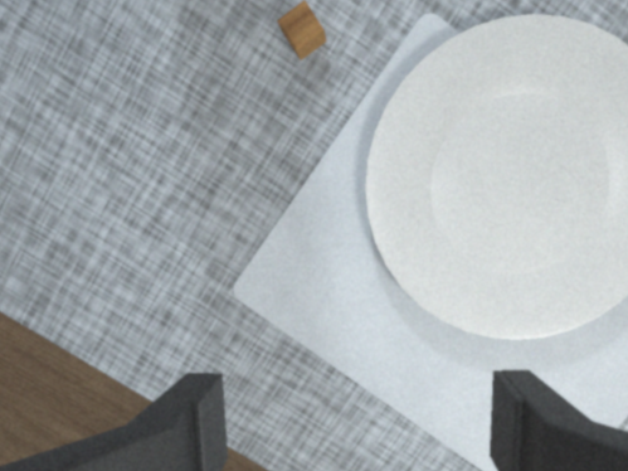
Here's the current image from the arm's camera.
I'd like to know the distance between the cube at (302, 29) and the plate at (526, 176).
roughly 19.7 cm

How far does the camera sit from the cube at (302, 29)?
I'd say 32.5 cm.

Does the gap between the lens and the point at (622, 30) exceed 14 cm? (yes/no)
Yes.

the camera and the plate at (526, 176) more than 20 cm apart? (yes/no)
Yes.

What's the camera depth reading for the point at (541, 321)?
I'd say 32.8 cm.

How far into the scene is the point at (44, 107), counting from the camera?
Close to 37.5 cm.

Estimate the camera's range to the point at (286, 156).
Close to 35.7 cm.

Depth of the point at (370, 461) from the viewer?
About 36.6 cm from the camera.

